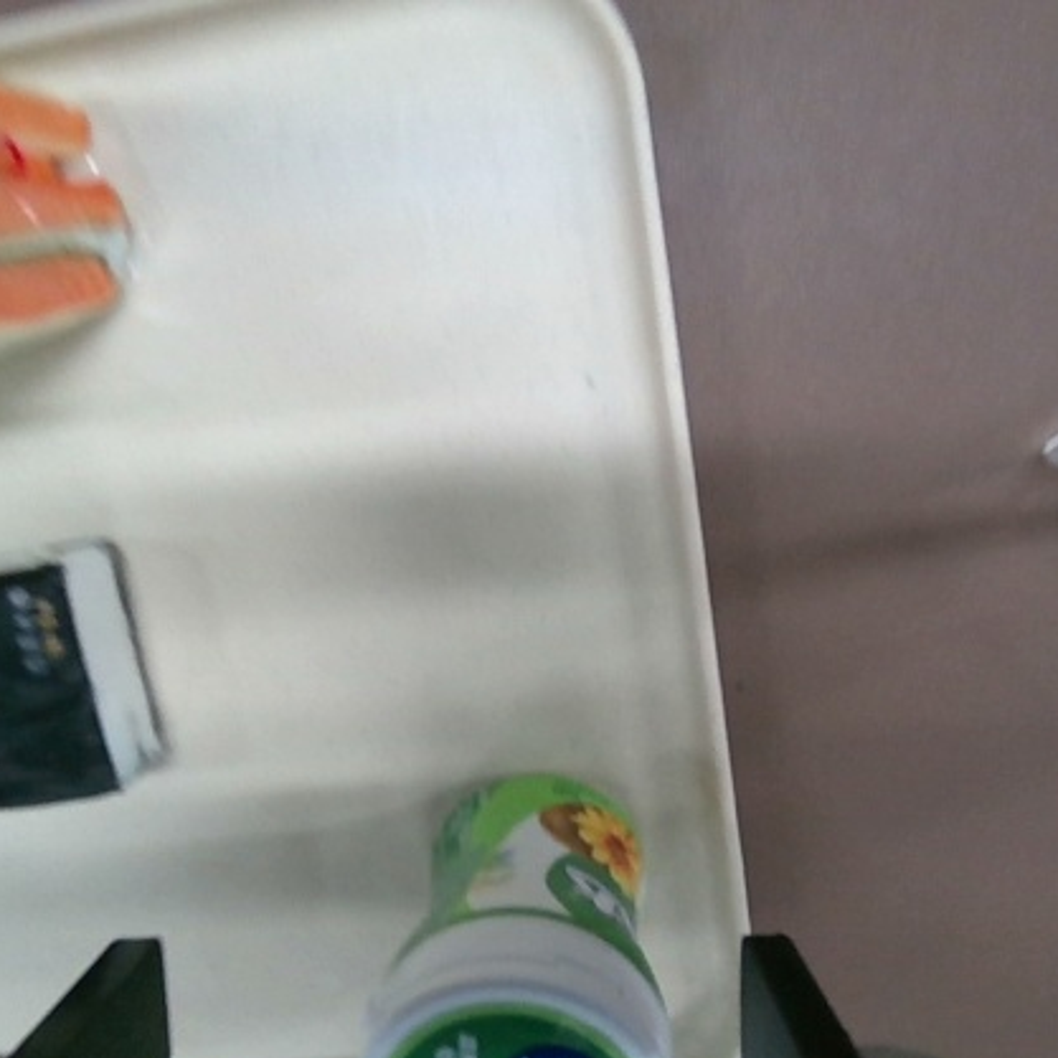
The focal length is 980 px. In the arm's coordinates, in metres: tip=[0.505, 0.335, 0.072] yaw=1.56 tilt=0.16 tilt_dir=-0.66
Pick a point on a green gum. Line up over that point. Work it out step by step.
Green gum: at (523, 1016)
Going straight down, the gripper lands at: (466, 932)
Gap right in the picture ≈ 0.010 m
Gap up in the picture ≈ -0.009 m
Picture right, in the arm's axes = (cos(yaw), sin(yaw)) = (cos(1.56), sin(1.56)) = (0.011, 1.000)
Picture up, in the arm's axes = (-sin(yaw), cos(yaw)) = (-1.000, 0.011)
Move = gap right × picture right + gap up × picture up = 0.010 × (0.011, 1.000) + (-0.009) × (-1.000, 0.011) = (0.009, 0.010) m
Goal = tip + move = (0.505, 0.335) + (0.009, 0.010) = (0.514, 0.345) m
Length of the move = √(0.009² + 0.010²) = 0.013 m
Lined up before the move (within 0.02 m)? 0.013 < 0.02, so yes
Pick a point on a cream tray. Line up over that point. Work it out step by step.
Cream tray: at (463, 384)
Going straight down, the gripper lands at: (466, 932)
Gap right in the picture ≈ -0.009 m
Gap up in the picture ≈ 0.085 m
Picture right, in the arm's axes = (cos(yaw), sin(yaw)) = (cos(1.56), sin(1.56)) = (0.011, 1.000)
Picture up, in the arm's axes = (-sin(yaw), cos(yaw)) = (-1.000, 0.011)
Move = gap right × picture right + gap up × picture up = -0.009 × (0.011, 1.000) + 0.085 × (-1.000, 0.011) = (-0.085, -0.008) m
Goal = tip + move = (0.505, 0.335) + (-0.085, -0.008) = (0.420, 0.327) m
Length of the move = √((-0.085)² + (-0.008)²) = 0.085 m
Lined up before the move (within 0.02 m)? 0.085 ≥ 0.02, so no
